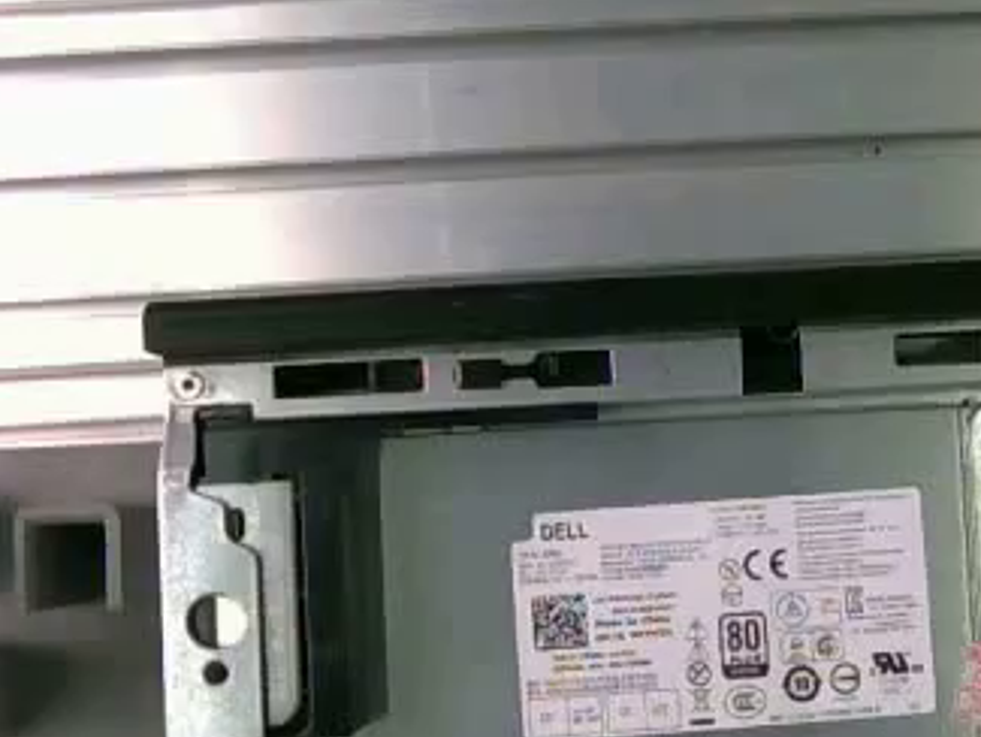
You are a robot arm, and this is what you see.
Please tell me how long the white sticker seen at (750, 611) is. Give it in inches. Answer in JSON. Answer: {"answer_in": 3.0}
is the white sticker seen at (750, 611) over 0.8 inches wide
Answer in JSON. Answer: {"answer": true}
